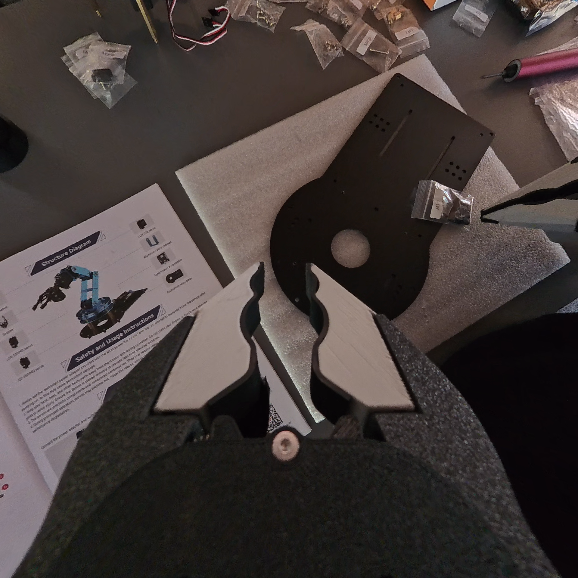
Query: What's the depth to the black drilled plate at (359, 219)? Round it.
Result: 10 inches
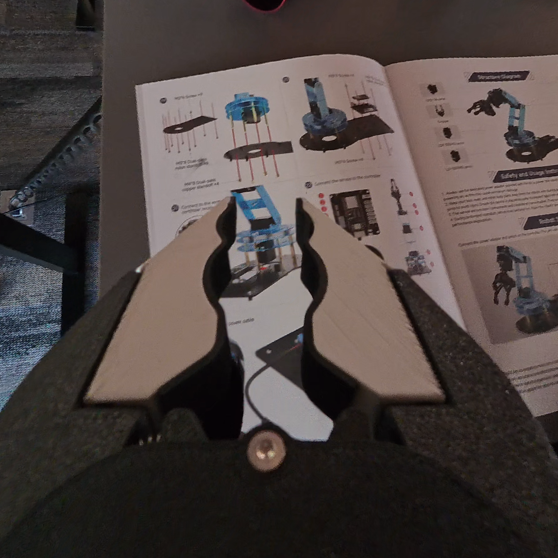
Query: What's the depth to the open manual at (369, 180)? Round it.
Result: 9 inches
